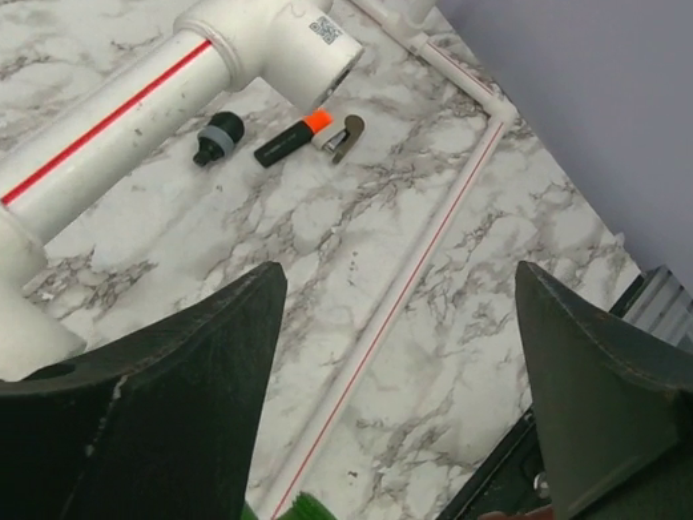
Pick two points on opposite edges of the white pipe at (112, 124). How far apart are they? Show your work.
True span ≈ 8.2 cm
Opposite edges: (10, 212), (208, 43)
Apparent span = √((208 − 10)² + (212 − 43)²) = 260 px
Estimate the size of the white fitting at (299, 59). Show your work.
True span ≈ 3.5 cm
Opposite edges: (275, 88), (333, 21)
Apparent span = √((333 − 275)² + (88 − 21)²) = 89 px
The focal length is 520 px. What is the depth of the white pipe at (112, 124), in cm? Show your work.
Depth = focal length × true span / apparent span = 520 × 8.2 / 260 = 16.4 cm
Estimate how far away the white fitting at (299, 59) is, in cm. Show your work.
Depth = focal length × true span / apparent span = 520 × 3.5 / 89 = 20.4 cm
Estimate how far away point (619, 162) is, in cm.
79.2
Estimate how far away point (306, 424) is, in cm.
51.4
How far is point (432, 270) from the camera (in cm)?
64.4
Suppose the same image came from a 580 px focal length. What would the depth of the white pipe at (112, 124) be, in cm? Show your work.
Depth = focal length × true span / apparent span = 580 × 8.2 / 260 = 18.3 cm
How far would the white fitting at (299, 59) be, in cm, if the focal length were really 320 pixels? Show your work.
Depth = focal length × true span / apparent span = 320 × 3.5 / 89 = 12.6 cm
